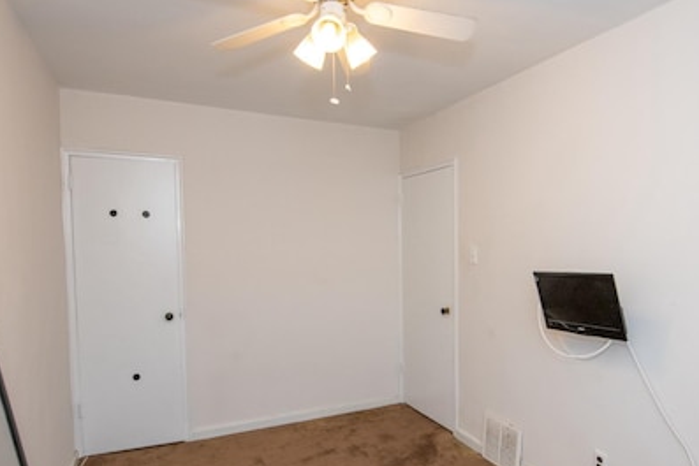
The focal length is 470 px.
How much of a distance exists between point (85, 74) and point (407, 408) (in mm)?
3389

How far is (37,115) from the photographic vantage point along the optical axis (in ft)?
9.40

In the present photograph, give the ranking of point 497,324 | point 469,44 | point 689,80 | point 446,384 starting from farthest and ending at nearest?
point 446,384, point 497,324, point 469,44, point 689,80

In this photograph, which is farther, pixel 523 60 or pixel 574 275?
pixel 523 60

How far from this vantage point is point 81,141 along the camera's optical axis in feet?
11.5

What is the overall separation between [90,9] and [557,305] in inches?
102

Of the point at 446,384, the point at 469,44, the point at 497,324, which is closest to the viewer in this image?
the point at 469,44

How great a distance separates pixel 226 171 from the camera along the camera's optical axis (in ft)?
12.5

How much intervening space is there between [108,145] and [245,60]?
1.33 meters

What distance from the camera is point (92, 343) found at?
11.4ft

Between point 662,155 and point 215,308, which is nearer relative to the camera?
point 662,155

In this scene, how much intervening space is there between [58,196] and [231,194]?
1068mm

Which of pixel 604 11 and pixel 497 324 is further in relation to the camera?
pixel 497 324

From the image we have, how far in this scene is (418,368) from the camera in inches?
157

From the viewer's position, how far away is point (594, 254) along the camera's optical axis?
230 centimetres

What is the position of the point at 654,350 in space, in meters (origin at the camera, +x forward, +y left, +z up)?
(1.96, -1.40, -0.54)

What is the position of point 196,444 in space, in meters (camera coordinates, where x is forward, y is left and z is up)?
(3.58, 1.11, -1.59)

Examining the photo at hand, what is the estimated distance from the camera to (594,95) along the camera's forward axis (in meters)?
2.33

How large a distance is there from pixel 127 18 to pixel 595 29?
7.22 feet

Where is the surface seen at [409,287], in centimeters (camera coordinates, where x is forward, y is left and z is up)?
(413, -55, -50)

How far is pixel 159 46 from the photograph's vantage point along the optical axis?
2.70 metres

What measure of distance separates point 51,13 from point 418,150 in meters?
2.49

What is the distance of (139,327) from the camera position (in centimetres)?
358
